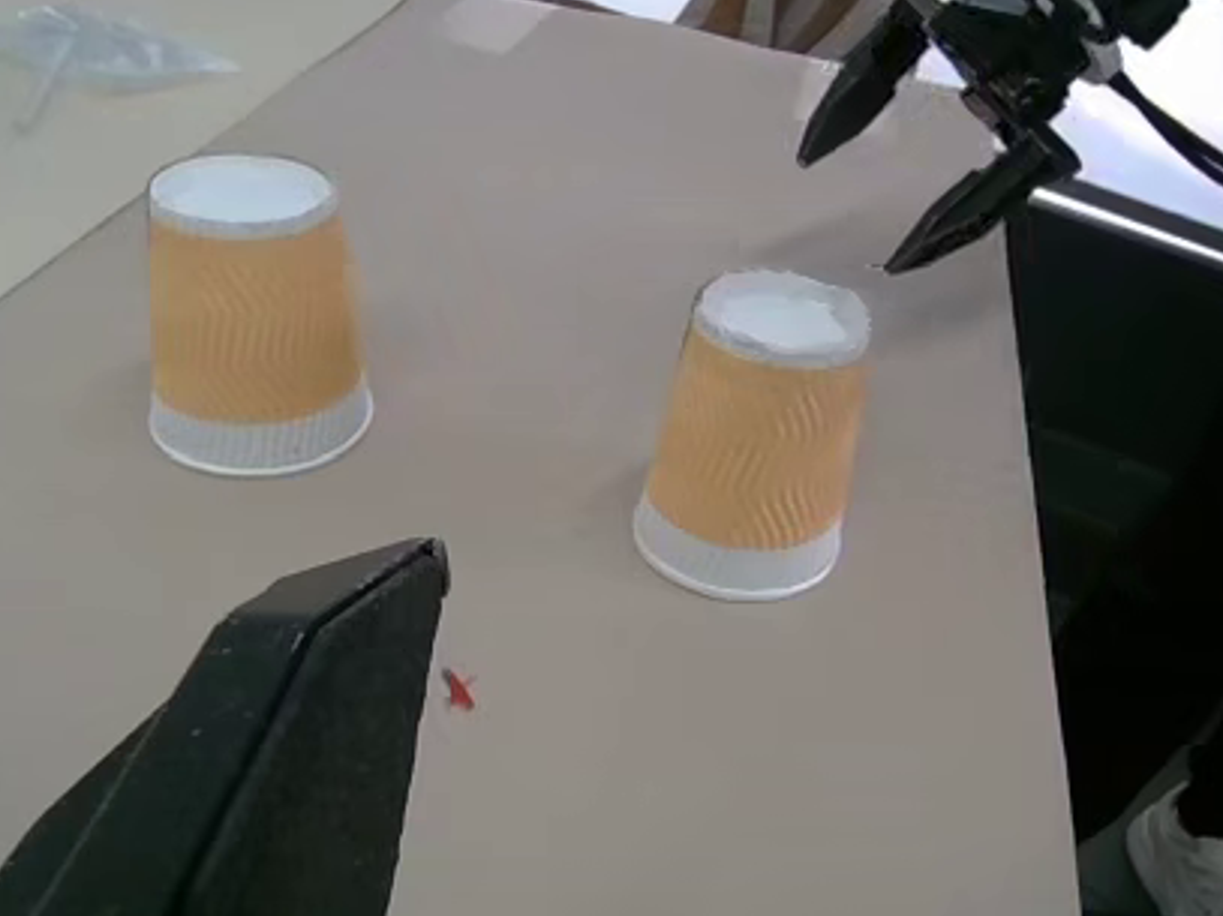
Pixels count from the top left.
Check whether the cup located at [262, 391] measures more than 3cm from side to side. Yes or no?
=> Yes.
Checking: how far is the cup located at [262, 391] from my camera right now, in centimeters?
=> 36.3cm.
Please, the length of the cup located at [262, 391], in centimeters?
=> 9.9cm.
